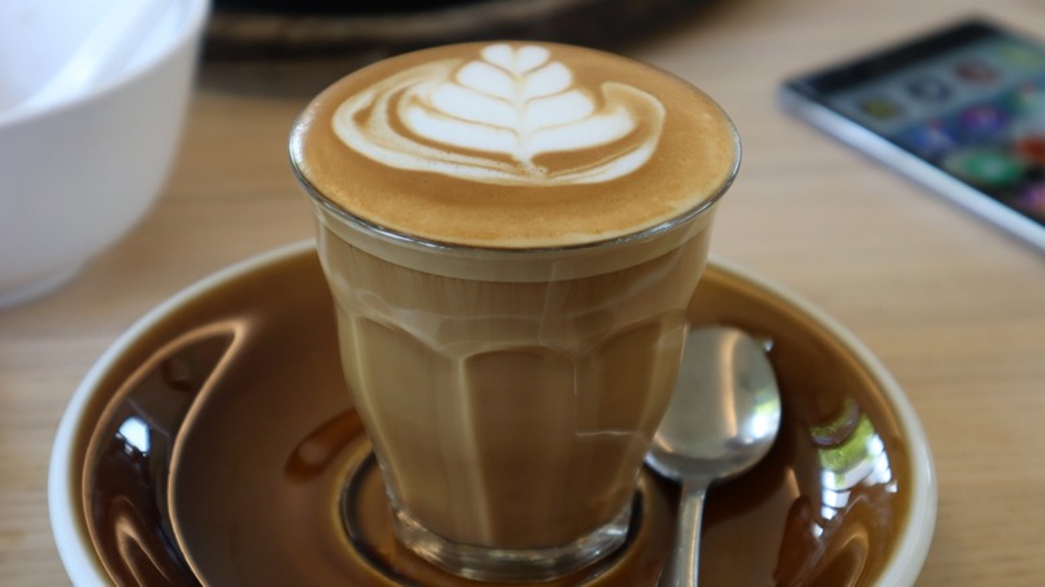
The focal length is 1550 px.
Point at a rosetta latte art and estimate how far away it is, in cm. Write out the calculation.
Pixel: (503, 121)
Endpoints: (334, 115), (661, 126)
Size in the image = √((661 − 334)² + (126 − 115)²) = 327 px
Physical size ≈ 6.3 cm
Depth = focal length × physical size ÷ size in the image = 1550 × 6.3 ÷ 327 = 29.9 cm
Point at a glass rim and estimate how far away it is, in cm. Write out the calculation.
Pixel: (516, 249)
Endpoints: (323, 209), (721, 197)
Size in the image = √((721 − 323)² + (209 − 197)²) = 398 px
Physical size ≈ 6.9 cm
Depth = focal length × physical size ÷ size in the image = 1550 × 6.9 ÷ 398 = 26.9 cm
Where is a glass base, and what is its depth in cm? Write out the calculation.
Pixel: (511, 558)
Endpoints: (401, 542), (618, 547)
Size in the image = √((618 − 401)² + (547 − 542)²) = 217 px
Physical size ≈ 4.6 cm
Depth = focal length × physical size ÷ size in the image = 1550 × 4.6 ÷ 217 = 32.9 cm
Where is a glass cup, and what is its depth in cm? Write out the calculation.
Pixel: (504, 346)
Endpoints: (420, 52), (568, 571)
Size in the image = √((568 − 420)² + (571 − 52)²) = 540 px
Physical size ≈ 10.4 cm
Depth = focal length × physical size ÷ size in the image = 1550 × 10.4 ÷ 540 = 29.9 cm
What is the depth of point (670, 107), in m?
0.305
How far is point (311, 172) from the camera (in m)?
0.282
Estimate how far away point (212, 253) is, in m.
0.432
